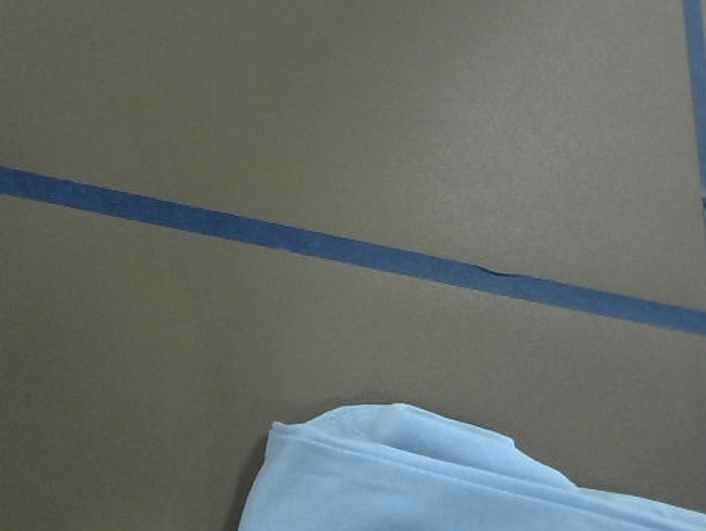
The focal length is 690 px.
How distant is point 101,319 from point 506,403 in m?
0.144

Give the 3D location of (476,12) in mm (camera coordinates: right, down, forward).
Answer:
(56, -114, 314)

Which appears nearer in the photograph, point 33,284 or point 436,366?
point 33,284

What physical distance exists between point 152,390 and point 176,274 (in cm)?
4.1

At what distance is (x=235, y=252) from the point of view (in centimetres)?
24.8

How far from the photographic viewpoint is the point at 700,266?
0.947ft

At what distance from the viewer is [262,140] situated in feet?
0.877

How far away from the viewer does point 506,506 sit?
0.738 feet

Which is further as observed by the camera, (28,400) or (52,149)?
(52,149)

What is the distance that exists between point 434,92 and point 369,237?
0.246ft

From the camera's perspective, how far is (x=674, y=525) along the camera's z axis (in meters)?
0.235

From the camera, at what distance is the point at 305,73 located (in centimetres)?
28.3

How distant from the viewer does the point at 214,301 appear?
24.0 cm

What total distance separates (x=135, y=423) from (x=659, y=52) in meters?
0.282

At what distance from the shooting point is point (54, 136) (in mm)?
250

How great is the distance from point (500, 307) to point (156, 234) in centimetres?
12.9

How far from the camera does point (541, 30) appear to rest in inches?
12.52

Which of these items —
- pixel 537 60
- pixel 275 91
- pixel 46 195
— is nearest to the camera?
pixel 46 195

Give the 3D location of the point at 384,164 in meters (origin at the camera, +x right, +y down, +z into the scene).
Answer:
(0.012, -0.040, 0.275)

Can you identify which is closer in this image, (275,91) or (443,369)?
(443,369)

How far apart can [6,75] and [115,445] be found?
0.477 feet

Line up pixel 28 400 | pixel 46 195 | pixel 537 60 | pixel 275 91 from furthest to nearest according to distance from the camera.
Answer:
pixel 537 60 > pixel 275 91 > pixel 46 195 > pixel 28 400

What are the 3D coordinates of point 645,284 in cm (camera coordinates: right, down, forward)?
(11.6, 0.8, 28.0)
